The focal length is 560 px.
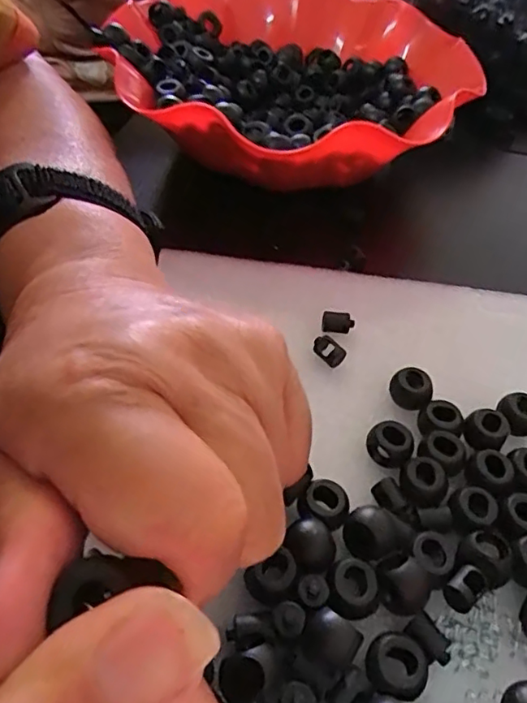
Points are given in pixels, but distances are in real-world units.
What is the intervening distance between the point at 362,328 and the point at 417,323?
0.028 metres

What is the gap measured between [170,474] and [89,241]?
0.113m

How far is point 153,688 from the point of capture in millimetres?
91

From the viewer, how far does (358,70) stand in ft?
1.266

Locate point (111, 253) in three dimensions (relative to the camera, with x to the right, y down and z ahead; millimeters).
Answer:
(-52, -34, 193)

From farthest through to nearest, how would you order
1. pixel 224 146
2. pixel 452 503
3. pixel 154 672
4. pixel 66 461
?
pixel 224 146 → pixel 452 503 → pixel 66 461 → pixel 154 672

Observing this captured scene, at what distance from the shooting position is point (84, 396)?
0.375 ft

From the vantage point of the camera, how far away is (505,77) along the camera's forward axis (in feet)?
1.335

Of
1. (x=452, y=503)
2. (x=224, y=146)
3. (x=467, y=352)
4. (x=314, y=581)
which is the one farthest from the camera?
(x=224, y=146)

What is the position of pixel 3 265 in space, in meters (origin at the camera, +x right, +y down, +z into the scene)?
(-0.090, -0.030, 0.197)

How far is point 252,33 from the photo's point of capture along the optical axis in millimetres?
399

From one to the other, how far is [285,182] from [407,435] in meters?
0.170

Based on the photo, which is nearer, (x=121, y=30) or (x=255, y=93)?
(x=121, y=30)

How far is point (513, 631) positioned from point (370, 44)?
0.407 meters

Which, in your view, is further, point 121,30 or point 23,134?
point 121,30

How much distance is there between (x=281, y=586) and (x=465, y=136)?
1.146ft

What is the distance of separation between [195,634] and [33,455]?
50 mm

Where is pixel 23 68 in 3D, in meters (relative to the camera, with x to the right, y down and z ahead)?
(-0.117, -0.138, 0.271)

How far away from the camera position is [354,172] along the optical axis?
0.317 metres

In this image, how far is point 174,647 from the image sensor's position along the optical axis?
92 mm

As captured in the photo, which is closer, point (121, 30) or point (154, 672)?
point (154, 672)

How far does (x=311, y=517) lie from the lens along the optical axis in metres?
0.192

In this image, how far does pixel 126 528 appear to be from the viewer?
0.105 m
